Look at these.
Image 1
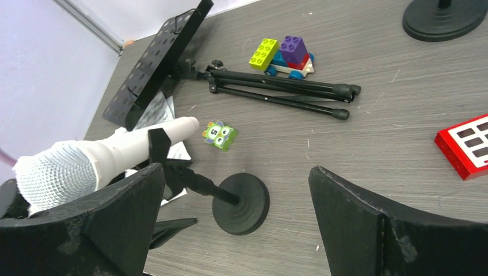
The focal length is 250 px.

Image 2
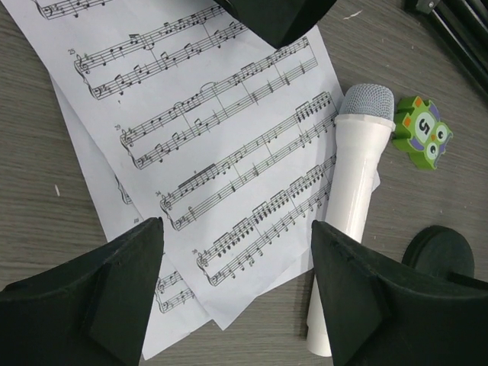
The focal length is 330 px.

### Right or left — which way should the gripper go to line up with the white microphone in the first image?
Left.

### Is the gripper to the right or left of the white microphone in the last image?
Left.

